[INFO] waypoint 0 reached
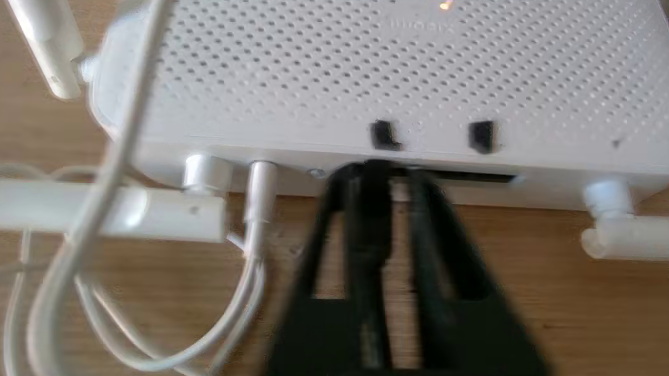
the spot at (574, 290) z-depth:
14.1 centimetres
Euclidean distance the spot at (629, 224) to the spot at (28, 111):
21.3 centimetres
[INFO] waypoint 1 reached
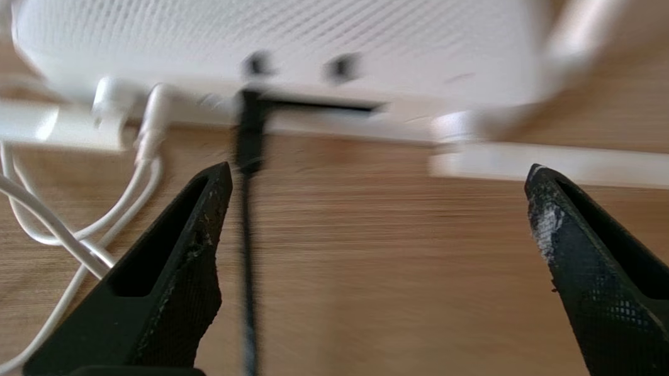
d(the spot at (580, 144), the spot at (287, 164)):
13.2 centimetres
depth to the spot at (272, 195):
16.2 centimetres
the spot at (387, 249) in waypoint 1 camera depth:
15.8 centimetres
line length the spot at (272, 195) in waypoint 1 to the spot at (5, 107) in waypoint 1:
9.5 centimetres
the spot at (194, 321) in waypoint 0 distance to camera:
12.8 centimetres
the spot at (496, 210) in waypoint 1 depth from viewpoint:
16.7 centimetres
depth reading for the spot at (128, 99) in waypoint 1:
15.1 centimetres
